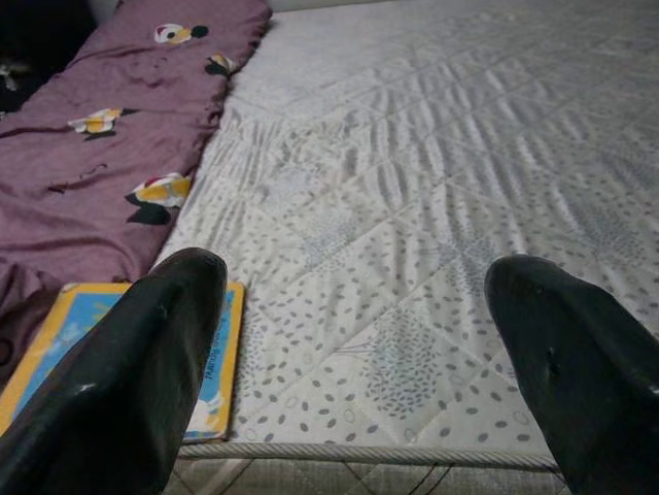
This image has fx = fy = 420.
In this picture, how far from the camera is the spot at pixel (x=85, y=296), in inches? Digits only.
16.6
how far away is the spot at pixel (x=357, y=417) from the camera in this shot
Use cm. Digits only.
32.8
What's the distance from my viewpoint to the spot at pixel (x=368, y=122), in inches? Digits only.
26.9
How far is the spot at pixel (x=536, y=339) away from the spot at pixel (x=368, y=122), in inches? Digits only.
25.3
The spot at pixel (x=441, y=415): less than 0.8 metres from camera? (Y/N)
Y.
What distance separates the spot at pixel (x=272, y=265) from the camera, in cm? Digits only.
46.4
